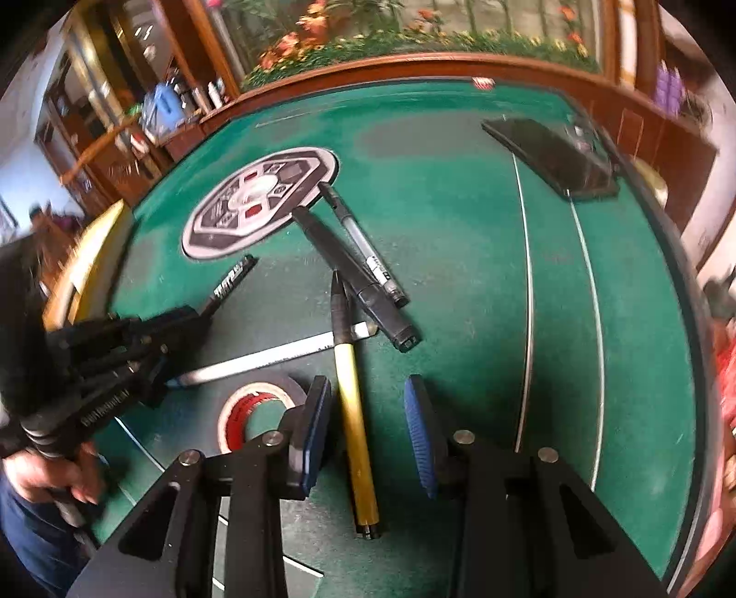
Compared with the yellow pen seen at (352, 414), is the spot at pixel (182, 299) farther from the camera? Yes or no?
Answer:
Yes.
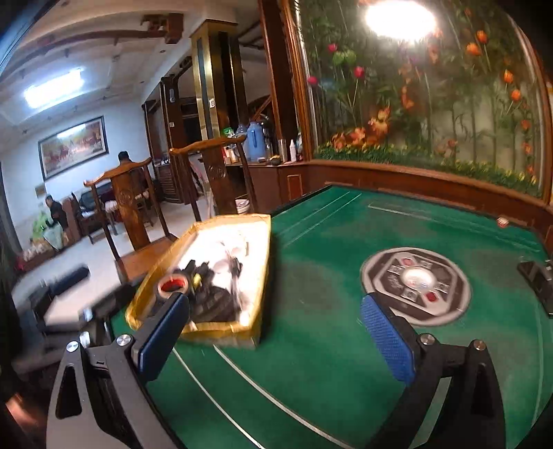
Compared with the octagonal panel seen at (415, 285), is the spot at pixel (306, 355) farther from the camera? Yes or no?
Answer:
No.
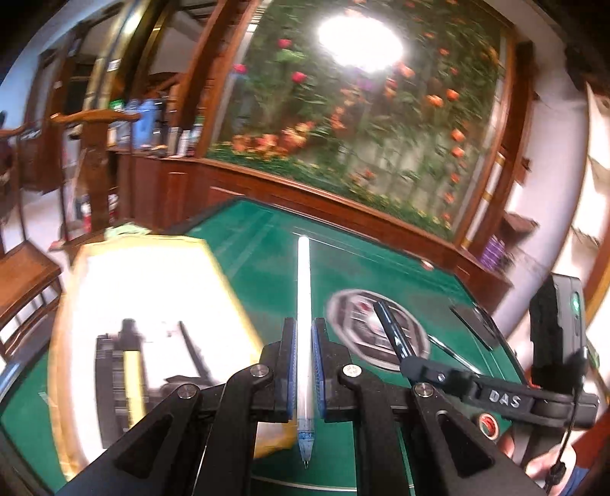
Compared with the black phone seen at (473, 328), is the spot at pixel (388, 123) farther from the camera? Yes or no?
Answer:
Yes.
